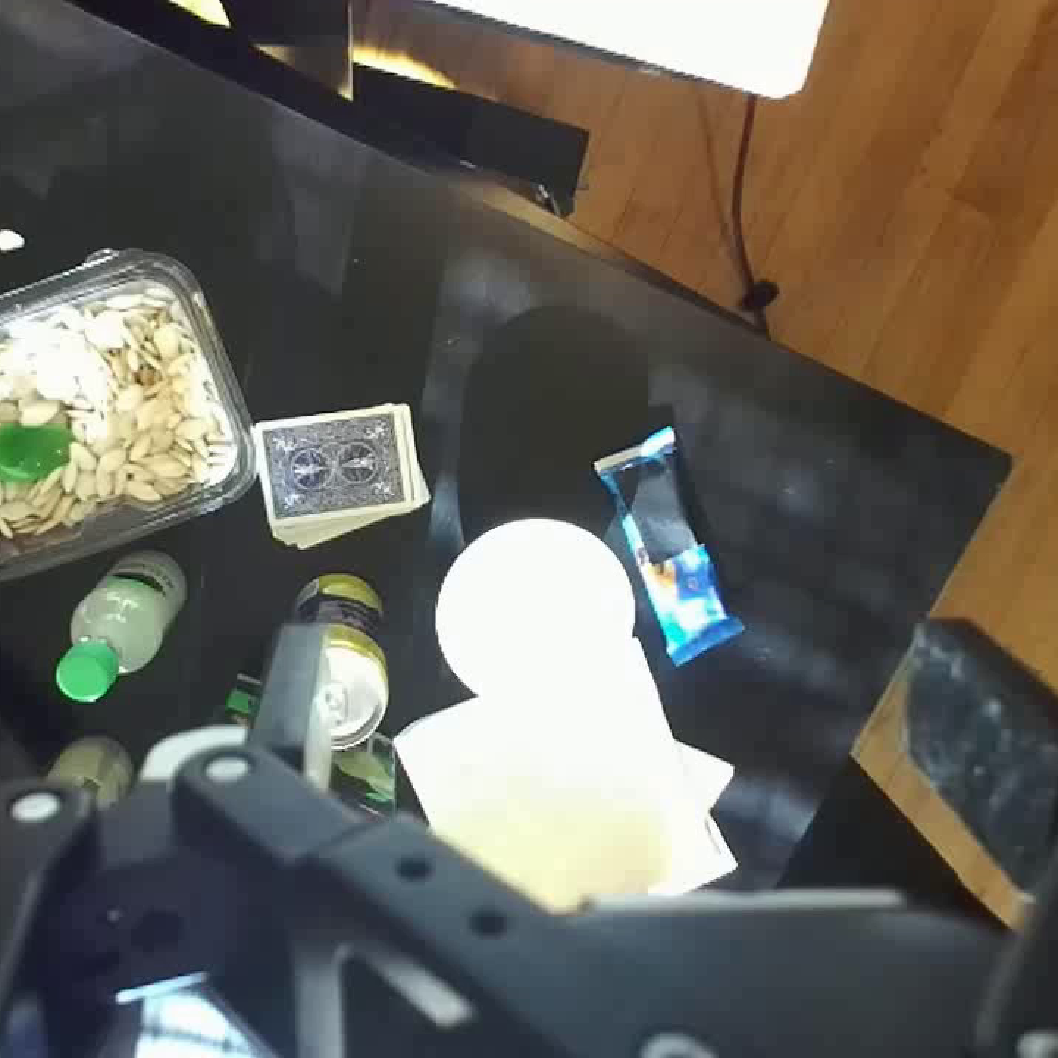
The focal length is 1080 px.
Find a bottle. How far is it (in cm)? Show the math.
Position in the image: (128, 607)
Endpoints: (85, 596), (151, 657)
Apparent span = √((151 - 85)² + (657 - 596)²) = 90 px
Actual span ≈ 4.7 cm
Distance from the camera = focal length · actual span / apparent span = 1080 · 4.7 / 90 = 56.4 cm
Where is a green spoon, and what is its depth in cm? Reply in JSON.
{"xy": [18, 453], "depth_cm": 59.5}
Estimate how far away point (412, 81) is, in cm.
124.2
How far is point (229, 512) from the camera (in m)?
0.67
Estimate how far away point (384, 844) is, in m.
0.10
